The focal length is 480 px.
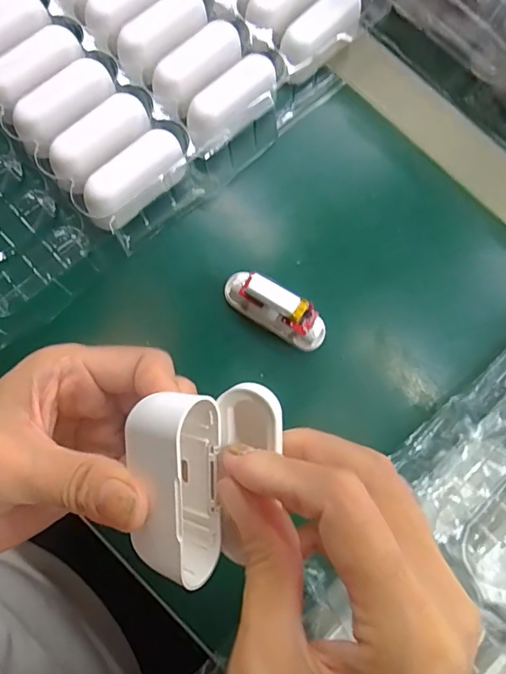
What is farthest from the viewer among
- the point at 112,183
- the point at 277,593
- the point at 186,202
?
the point at 186,202

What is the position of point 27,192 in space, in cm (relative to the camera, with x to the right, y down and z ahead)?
(-13.3, -8.6, 28.2)

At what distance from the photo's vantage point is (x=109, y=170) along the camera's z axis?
0.849 feet

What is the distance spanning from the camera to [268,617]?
0.14 metres

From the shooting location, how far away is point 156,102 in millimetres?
273

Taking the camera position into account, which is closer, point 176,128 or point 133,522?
point 133,522

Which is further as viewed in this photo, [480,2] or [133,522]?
[480,2]

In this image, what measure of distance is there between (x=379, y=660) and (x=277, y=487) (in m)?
0.05

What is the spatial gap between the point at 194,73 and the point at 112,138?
0.206ft

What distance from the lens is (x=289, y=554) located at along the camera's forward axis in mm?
150

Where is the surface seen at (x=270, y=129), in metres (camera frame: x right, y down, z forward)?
(0.011, -0.130, 0.299)

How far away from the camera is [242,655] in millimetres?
139

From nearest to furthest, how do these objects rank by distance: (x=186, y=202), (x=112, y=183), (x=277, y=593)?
(x=277, y=593) → (x=112, y=183) → (x=186, y=202)

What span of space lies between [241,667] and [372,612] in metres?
0.04

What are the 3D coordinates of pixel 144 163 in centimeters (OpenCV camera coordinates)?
(-5.9, -9.5, 26.0)

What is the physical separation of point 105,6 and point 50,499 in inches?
10.91

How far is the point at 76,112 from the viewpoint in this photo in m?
0.27

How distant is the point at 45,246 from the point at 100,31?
0.13 meters

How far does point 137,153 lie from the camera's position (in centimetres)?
26.2

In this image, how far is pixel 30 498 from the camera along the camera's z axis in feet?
0.53

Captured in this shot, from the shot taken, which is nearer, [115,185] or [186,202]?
[115,185]

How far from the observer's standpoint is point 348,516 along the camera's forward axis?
0.13 metres

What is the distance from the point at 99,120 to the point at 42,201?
2.28 inches
